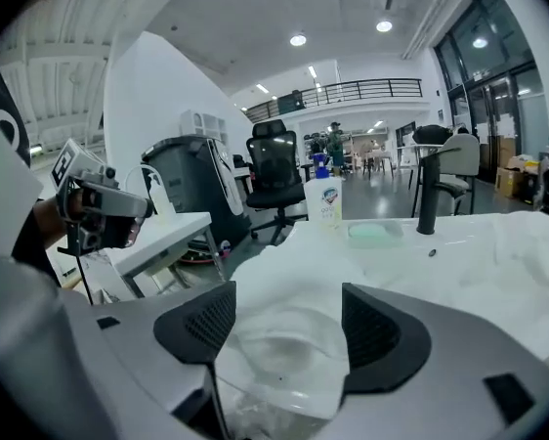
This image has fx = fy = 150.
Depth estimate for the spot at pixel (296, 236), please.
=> 15 in
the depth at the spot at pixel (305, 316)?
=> 7 in
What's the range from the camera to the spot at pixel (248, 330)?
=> 7 in
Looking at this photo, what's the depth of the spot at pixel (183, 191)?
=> 40 in
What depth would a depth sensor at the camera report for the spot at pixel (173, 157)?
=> 37 in
